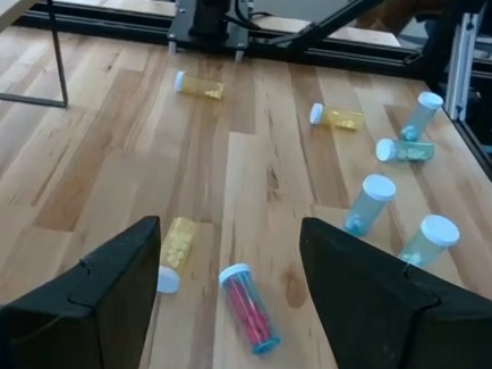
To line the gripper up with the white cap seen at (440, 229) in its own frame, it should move 17.5 centimetres right and 8.5 centimetres down.
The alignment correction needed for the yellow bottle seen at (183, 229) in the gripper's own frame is 3.0 centimetres left and 10.9 centimetres down.
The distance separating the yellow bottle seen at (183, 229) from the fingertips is 22.9 centimetres.
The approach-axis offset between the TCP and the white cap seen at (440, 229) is 15.7 centimetres.
